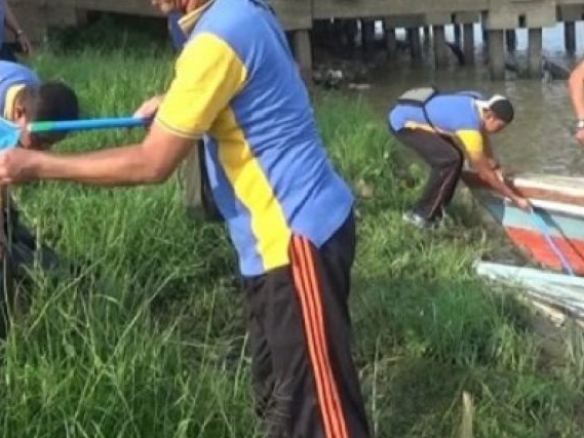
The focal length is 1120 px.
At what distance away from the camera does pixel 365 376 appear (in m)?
4.23

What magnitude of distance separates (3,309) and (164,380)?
493mm

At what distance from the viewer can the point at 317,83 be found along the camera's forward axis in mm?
19199

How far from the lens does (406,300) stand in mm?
5074

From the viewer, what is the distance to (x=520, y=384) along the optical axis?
14.5 ft

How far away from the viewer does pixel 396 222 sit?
687 cm

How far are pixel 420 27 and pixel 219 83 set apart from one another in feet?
74.4

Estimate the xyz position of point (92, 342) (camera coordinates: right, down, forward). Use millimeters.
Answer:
(-539, 332, 3047)

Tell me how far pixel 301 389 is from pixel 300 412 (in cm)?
6

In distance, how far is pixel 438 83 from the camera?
21070 mm

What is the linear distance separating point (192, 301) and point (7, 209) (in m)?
1.29

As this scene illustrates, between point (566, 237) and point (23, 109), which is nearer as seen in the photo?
point (23, 109)

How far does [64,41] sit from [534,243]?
402 inches

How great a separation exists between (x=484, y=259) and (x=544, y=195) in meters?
1.18

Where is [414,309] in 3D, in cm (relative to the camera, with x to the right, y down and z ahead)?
(52, 39, 488)

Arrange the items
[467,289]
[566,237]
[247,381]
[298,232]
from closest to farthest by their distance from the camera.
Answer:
[298,232]
[247,381]
[467,289]
[566,237]

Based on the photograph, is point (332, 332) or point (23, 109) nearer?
point (332, 332)

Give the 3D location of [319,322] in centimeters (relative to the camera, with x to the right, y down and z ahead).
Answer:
(7, 25, 270)

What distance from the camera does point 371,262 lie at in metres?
5.82

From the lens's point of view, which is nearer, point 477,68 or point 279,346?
point 279,346

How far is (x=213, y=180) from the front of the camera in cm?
279

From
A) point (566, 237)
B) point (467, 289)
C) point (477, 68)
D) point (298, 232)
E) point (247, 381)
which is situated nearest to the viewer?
point (298, 232)

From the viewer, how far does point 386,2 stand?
18.1 metres
